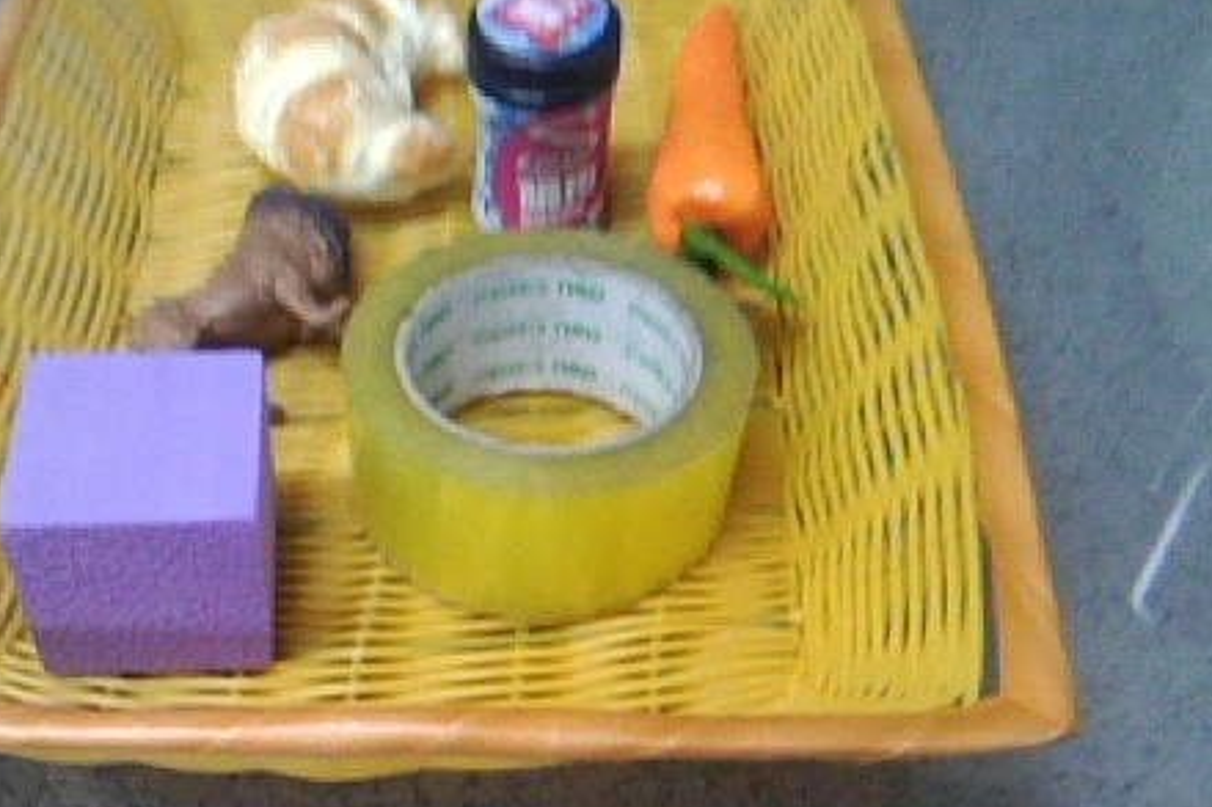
**Question:** To remove the purple sponge block at x=139, y=486 from the shot by discarding one half, right or left, which half goes?
Options: left | right
**Answer:** left

**Question:** If this photo were cut into a left photo and a right photo, which one, left or right, would the purple sponge block at x=139, y=486 mostly be missing from?
Options: left | right
**Answer:** right

